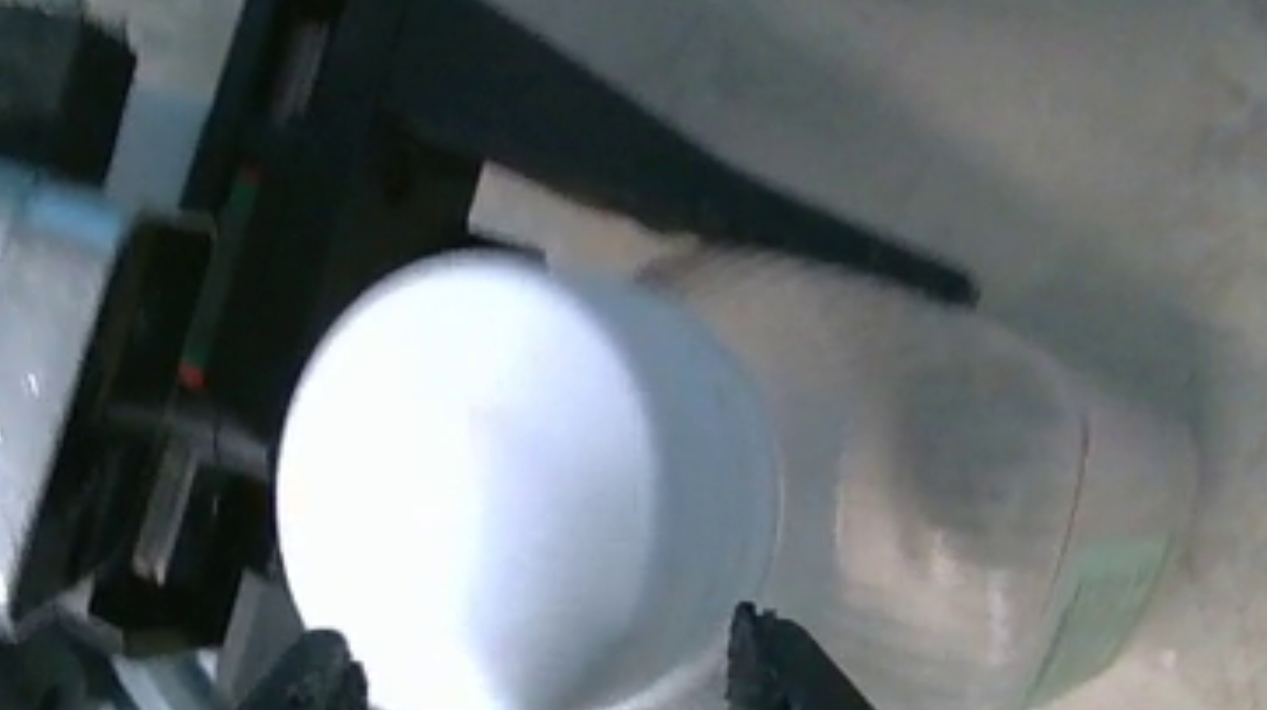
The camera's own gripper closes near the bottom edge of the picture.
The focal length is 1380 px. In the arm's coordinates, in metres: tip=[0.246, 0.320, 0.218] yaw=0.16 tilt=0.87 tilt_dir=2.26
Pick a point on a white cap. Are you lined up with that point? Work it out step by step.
White cap: pixel (530, 480)
Where the gripper would land if it went straight down: (645, 678)
Gap right in the picture ~ -0.006 m
Gap up in the picture ~ 0.015 m
Picture right, in the arm's axes = (cos(yaw), sin(yaw)) = (cos(0.16), sin(0.16)) = (0.987, 0.159)
Picture up, in the arm's axes = (-sin(yaw), cos(yaw)) = (-0.159, 0.987)
Move = gap right * picture right + gap up * picture up = -0.006 * (0.987, 0.159) + 0.015 * (-0.159, 0.987) = (-0.008, 0.014) m
Goal = tip + move = (0.246, 0.320) + (-0.008, 0.014) = (0.238, 0.334) m
Length of the move = sqrt((-0.008)**2 + 0.014**2) = 0.016 m
Lined up (within 0.02 m)? 0.016 < 0.02, so yes
